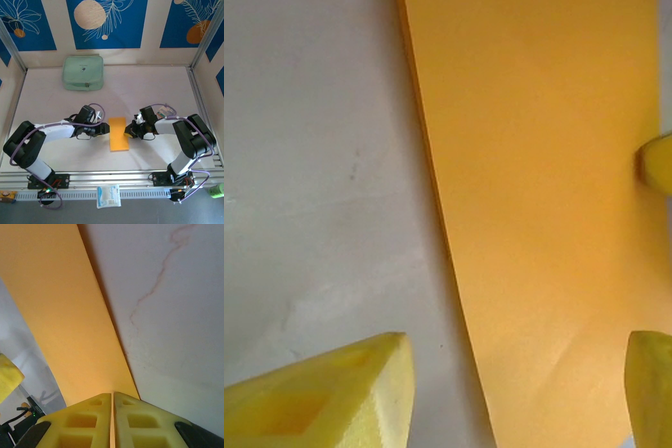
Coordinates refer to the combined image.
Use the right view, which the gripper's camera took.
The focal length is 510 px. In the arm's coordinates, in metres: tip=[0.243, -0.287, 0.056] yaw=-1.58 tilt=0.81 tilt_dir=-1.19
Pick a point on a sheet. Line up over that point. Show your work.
Sheet: pixel (534, 117)
Spot straight below the gripper: (405, 296)
Error right in the image ≈ 0.043 m
Error up in the image ≈ 0.040 m
Image right, in the arm's axes = (cos(yaw), sin(yaw)) = (cos(-1.58), sin(-1.58)) = (-0.009, -1.000)
Image up, in the arm's axes = (-sin(yaw), cos(yaw)) = (1.000, -0.009)
Move = error right × image right + error up × image up = 0.043 × (-0.009, -1.000) + 0.040 × (1.000, -0.009) = (0.040, -0.043) m
Goal = tip + move = (0.243, -0.287) + (0.040, -0.043) = (0.283, -0.330) m
Distance to move = √(0.040² + (-0.043)²) = 0.059 m
Lined up before moving (within 0.02 m)? 0.059 ≥ 0.02, so no
